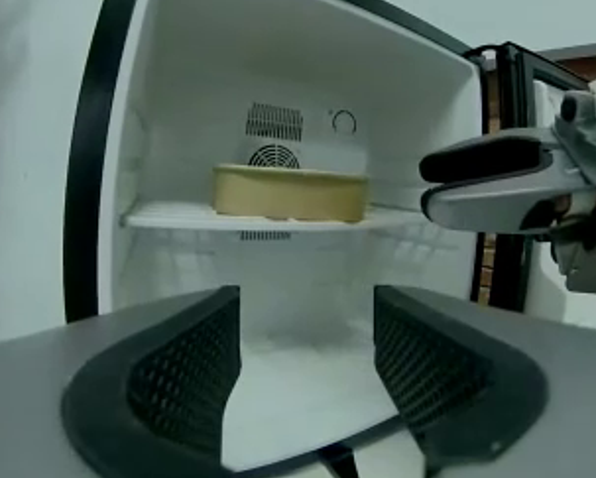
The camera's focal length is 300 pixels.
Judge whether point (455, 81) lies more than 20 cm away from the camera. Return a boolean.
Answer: true
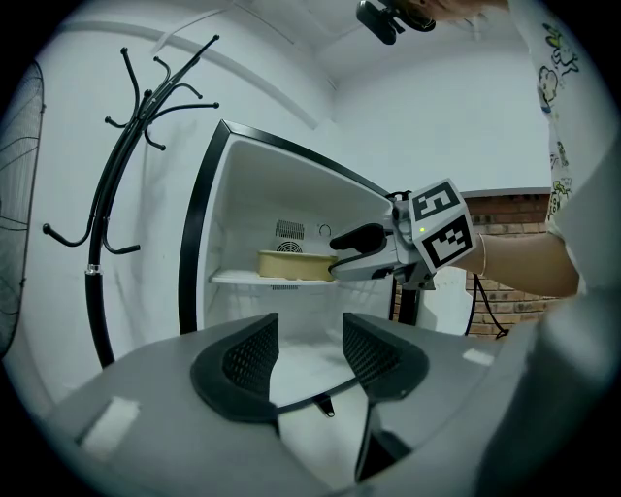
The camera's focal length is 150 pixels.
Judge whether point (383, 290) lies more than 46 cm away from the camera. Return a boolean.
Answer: false
